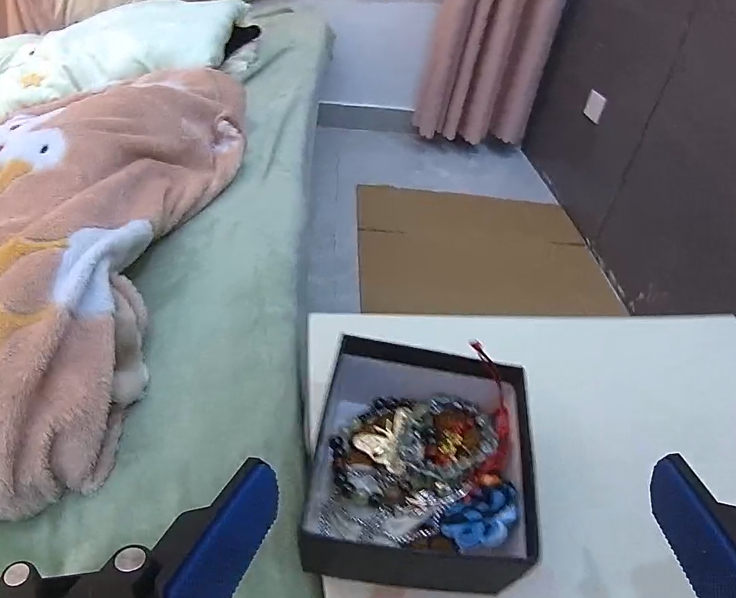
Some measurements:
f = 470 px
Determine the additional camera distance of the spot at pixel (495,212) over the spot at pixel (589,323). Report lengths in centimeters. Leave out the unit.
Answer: 102.0
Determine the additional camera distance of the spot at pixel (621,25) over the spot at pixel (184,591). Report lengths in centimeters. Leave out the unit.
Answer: 102.2
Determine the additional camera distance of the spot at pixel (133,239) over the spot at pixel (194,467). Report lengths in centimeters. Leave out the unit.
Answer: 7.7
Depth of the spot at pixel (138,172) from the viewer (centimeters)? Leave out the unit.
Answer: 40.5
